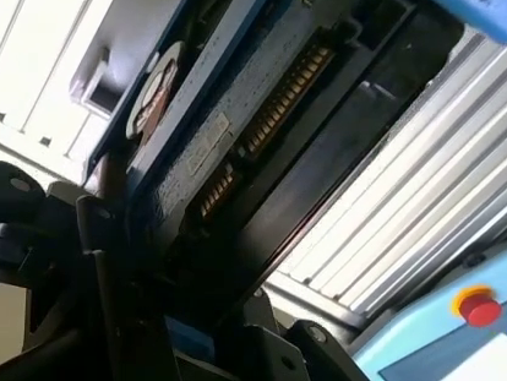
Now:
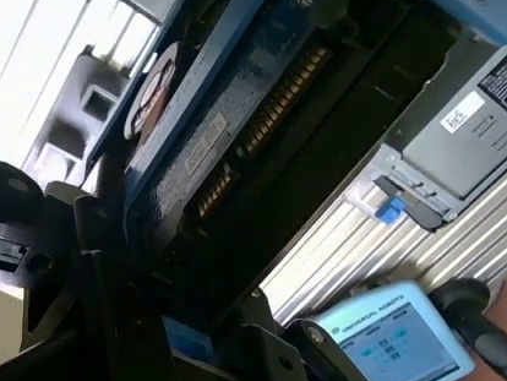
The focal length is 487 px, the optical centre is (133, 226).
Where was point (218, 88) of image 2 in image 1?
on the gripper
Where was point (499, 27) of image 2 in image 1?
moved
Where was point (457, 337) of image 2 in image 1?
out of view
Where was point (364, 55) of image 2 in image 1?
moved
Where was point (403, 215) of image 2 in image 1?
out of view
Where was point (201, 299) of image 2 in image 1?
moved
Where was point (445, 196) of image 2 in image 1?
out of view
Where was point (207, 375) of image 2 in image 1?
on the gripper
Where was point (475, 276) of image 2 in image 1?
out of view
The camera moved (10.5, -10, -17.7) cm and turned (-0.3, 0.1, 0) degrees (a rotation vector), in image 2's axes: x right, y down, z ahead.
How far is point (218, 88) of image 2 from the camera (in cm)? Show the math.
Match in image 1: it moves with the camera, so can't triangulate
Depth by eye ≈ 11.8 cm
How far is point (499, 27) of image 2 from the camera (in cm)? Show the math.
Match in image 1: it moved, so can't triangulate
Depth by eye ≈ 8.0 cm
